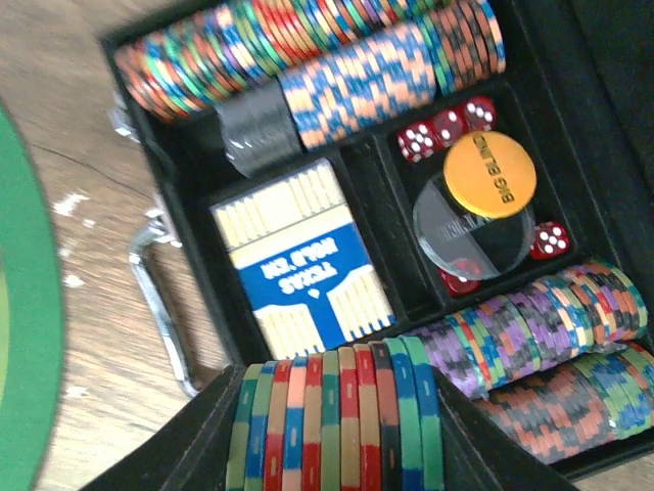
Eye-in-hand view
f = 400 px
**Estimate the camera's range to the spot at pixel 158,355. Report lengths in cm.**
~23.4 centimeters.

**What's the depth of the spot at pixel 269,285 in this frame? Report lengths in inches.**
~8.1 inches.

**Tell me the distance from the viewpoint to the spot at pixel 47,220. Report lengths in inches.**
~9.2 inches.

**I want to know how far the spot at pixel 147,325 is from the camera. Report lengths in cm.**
~23.4 centimeters.

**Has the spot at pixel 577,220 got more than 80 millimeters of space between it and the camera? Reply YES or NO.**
YES.

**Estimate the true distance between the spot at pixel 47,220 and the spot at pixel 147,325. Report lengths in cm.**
~8.7 centimeters.

